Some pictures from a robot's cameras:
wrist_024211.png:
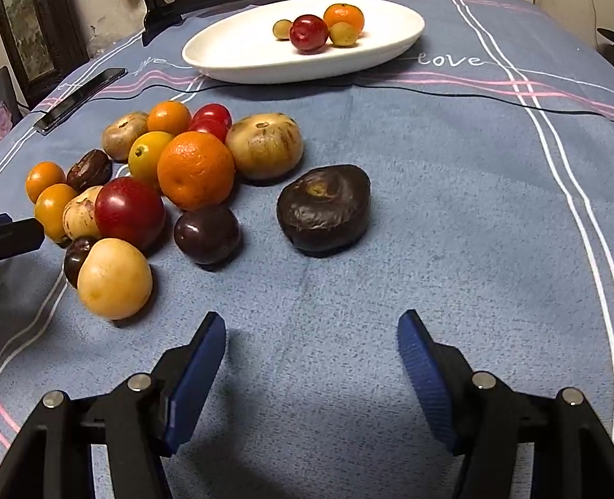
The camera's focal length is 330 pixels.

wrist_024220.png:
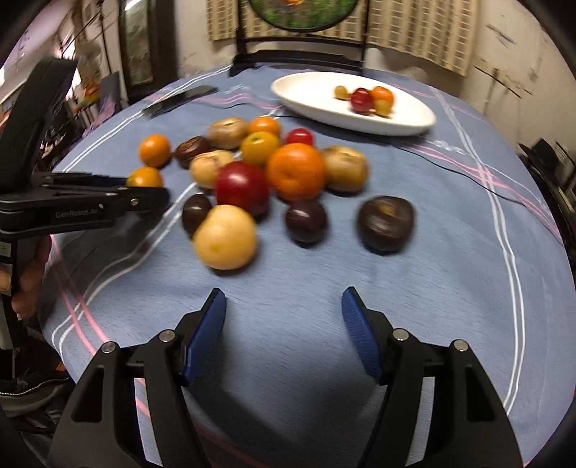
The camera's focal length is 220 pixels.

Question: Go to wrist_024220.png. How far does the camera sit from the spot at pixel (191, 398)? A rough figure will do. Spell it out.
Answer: nine centimetres

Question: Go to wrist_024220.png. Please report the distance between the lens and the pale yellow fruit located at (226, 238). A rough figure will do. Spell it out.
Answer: twelve centimetres

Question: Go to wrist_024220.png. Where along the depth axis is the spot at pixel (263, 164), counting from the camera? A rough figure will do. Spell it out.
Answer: seventeen centimetres

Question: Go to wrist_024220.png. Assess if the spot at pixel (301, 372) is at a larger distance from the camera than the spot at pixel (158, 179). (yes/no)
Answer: no

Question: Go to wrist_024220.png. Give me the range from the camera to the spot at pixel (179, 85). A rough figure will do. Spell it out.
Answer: forty-one centimetres

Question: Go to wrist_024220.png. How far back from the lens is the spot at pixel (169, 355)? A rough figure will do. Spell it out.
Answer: six centimetres

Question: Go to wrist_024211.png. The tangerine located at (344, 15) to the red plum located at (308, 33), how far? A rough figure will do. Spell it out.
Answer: five centimetres

